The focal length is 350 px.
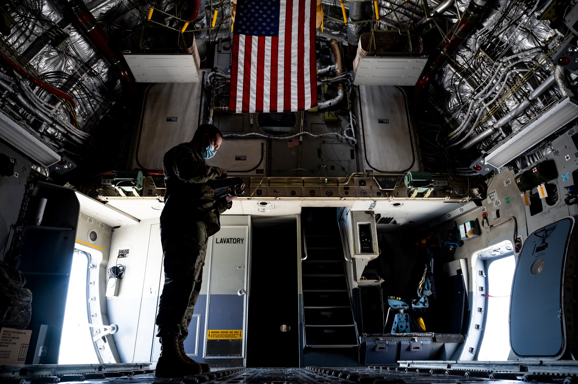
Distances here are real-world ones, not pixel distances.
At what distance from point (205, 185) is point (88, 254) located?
5.24 metres

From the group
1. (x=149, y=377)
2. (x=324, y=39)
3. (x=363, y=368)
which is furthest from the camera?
(x=324, y=39)

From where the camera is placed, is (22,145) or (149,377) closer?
(149,377)

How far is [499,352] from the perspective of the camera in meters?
5.62

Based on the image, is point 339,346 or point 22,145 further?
point 339,346

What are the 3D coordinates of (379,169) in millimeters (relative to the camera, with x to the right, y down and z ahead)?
(1702, -426, 6637)

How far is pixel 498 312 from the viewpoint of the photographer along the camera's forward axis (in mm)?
5898

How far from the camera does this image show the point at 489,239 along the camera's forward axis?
593cm

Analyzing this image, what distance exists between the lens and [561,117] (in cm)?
427

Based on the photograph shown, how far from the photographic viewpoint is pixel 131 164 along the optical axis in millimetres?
6574

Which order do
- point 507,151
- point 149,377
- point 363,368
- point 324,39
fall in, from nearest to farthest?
point 149,377
point 363,368
point 507,151
point 324,39

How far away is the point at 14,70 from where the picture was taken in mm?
4664

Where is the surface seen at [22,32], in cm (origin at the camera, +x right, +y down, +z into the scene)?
(-367, -219, 483)

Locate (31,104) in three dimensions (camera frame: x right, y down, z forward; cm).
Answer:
(-364, -124, 496)

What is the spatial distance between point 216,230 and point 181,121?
15.0ft

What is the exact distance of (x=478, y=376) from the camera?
2.34 metres

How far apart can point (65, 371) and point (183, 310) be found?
959 mm

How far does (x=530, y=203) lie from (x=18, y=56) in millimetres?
7332

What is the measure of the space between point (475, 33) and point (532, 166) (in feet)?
8.00

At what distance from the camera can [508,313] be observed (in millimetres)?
5043

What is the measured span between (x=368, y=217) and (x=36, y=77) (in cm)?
585

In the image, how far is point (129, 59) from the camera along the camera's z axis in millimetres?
6250
